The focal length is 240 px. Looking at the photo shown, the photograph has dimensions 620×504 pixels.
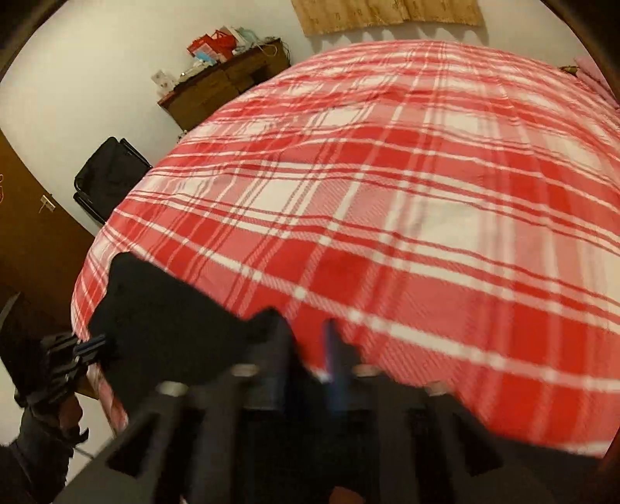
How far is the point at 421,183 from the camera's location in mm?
166

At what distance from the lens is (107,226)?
0.393 metres

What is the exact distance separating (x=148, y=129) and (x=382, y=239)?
2.231 meters

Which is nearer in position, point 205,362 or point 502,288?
point 502,288

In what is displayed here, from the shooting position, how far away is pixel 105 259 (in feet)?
0.997

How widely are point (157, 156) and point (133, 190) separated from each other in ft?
5.508

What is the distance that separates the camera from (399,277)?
0.136 m

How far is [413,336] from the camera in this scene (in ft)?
0.375

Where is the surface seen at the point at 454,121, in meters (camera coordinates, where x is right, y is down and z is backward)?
(0.176, -0.165, -0.195)

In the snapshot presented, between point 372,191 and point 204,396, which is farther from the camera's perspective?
point 372,191

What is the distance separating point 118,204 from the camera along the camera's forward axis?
53.36 inches

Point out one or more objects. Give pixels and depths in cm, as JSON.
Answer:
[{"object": "black bag", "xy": [109, 178], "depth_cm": 128.5}, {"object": "black pants", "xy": [163, 322], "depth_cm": 16.7}]

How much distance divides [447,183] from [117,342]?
350mm

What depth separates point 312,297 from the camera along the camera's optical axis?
0.150 metres

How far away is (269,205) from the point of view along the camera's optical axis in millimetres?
223

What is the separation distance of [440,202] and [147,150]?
2.221m

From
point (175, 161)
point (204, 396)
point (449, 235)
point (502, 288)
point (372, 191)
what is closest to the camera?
point (204, 396)

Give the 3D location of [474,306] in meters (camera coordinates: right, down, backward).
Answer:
(0.097, 0.024, -0.107)
